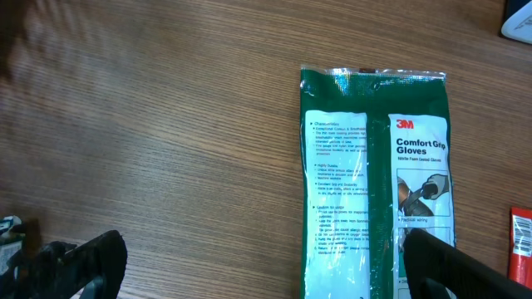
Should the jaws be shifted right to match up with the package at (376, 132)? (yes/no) yes
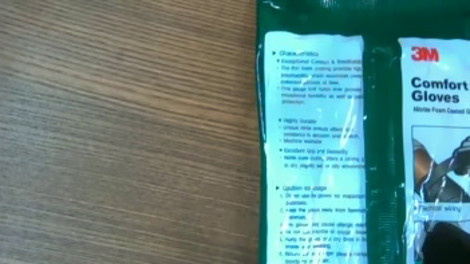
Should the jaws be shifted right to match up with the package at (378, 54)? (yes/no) yes
